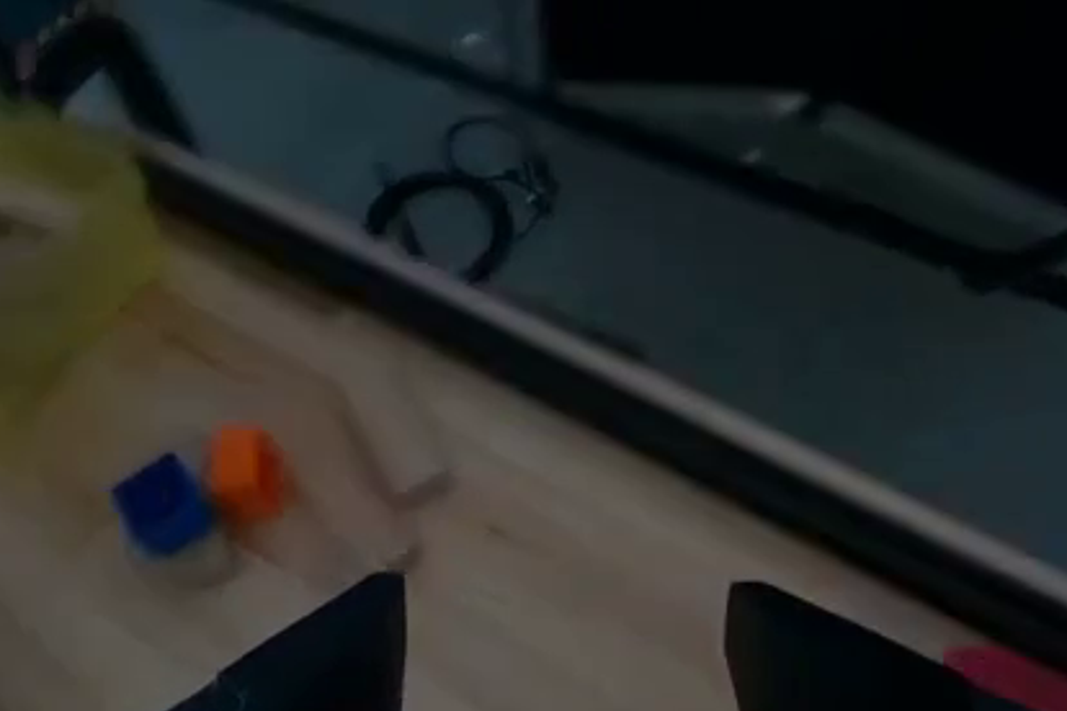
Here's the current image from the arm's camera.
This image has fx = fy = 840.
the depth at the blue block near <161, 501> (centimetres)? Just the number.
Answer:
35.2
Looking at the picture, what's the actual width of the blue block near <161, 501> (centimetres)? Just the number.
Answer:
3.5
